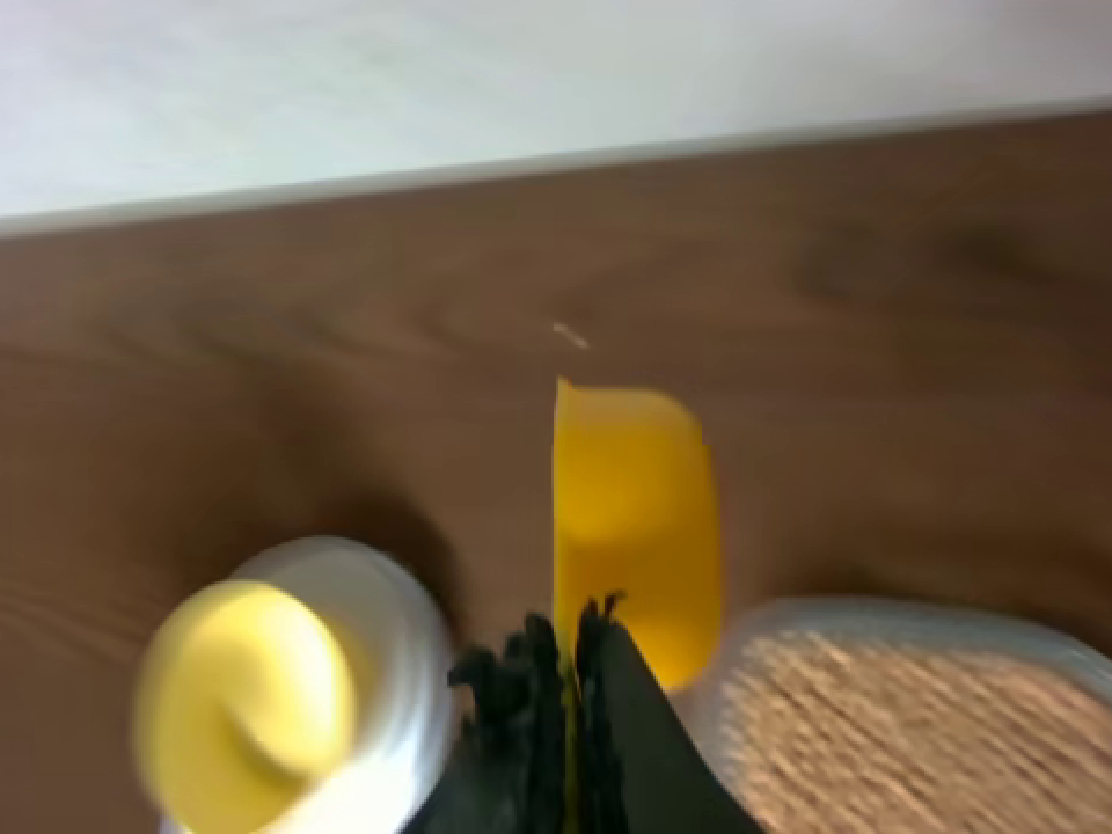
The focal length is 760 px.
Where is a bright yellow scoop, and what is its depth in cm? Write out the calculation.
Position in the image: (242, 728)
Opposite edges: (165, 625), (307, 790)
Span in pixels = sqrt((307 - 165)^2 + (790 - 625)^2) = 218 px
Real span: about 11.2 cm
Depth = focal length * real span / span in pixels = 760 * 11.2 / 218 = 39.0 cm
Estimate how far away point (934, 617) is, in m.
0.297
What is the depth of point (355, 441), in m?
0.483
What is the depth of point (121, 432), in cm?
55.0
